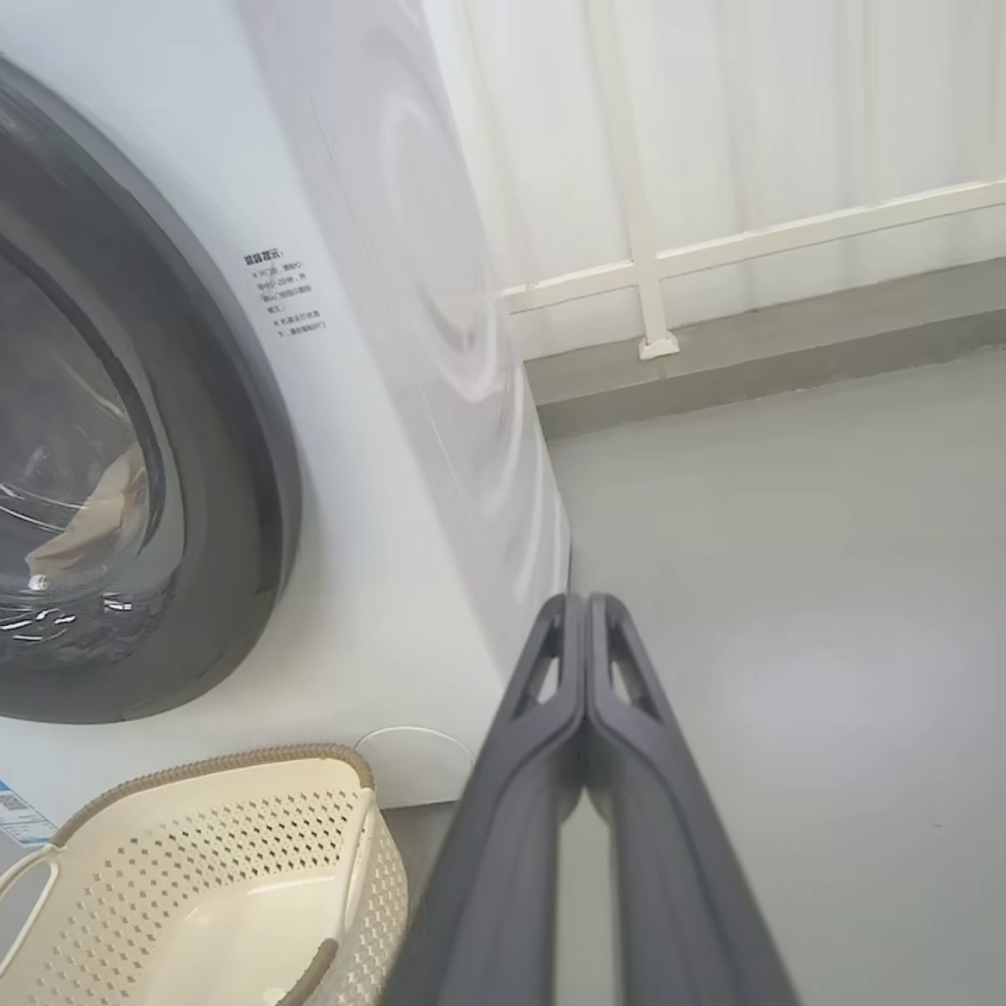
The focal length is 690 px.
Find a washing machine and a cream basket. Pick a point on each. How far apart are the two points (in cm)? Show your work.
Washing machine: pixel (113, 470), depth ≈ 55.9 cm
Cream basket: pixel (225, 889), depth ≈ 63.8 cm
Offset in the image plane ≈ 38.7 cm
Depth offset = 63.8 - 55.9 = 7.9 cm
Distance = sqrt(offset in the image plane^2 + depth offset^2) = sqrt(38.7^2 + 7.9^2) = 39.5 cm
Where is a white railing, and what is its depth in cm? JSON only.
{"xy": [735, 249], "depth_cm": 122.2}
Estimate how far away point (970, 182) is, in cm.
117.8
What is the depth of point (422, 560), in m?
0.472
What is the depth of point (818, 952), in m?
0.476
